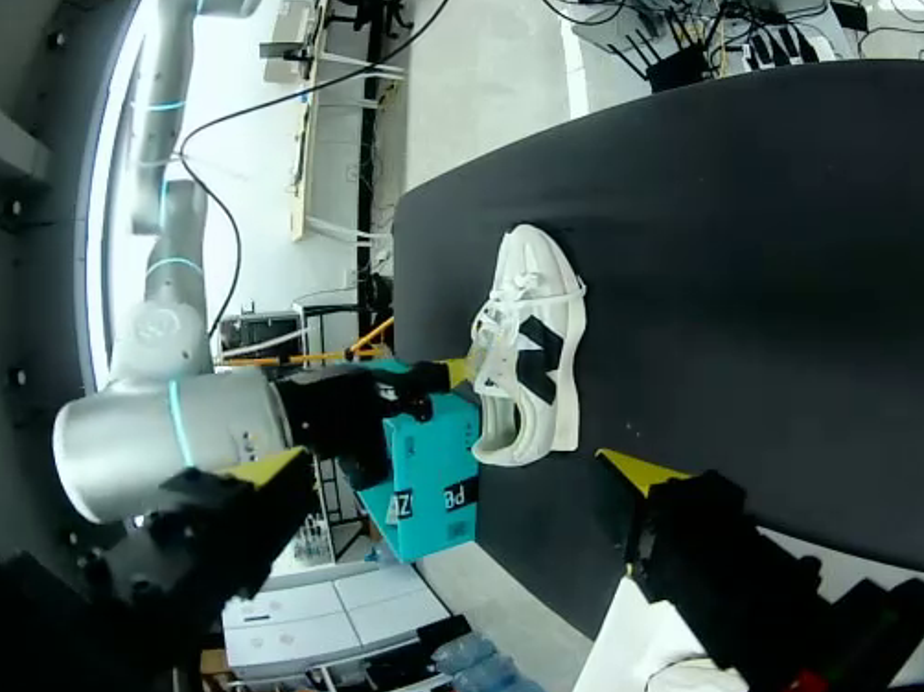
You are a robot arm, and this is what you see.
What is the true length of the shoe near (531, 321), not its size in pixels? 10.8 inches.
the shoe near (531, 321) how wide 4.6 inches.
